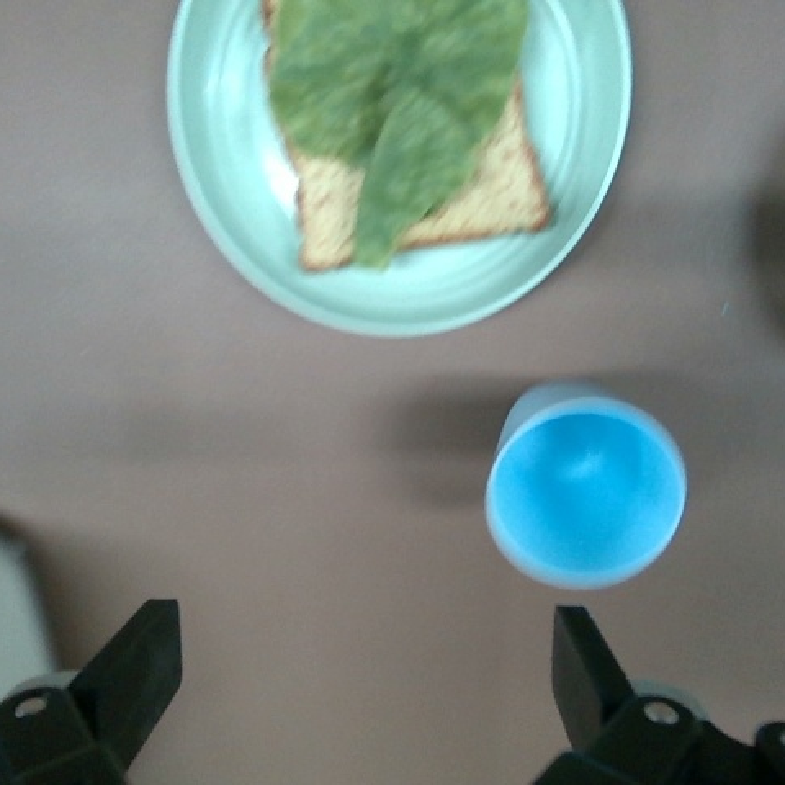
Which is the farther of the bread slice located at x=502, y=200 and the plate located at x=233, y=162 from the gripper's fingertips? the plate
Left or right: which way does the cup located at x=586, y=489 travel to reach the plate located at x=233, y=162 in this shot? left
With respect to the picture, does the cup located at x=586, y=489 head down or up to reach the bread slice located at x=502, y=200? up
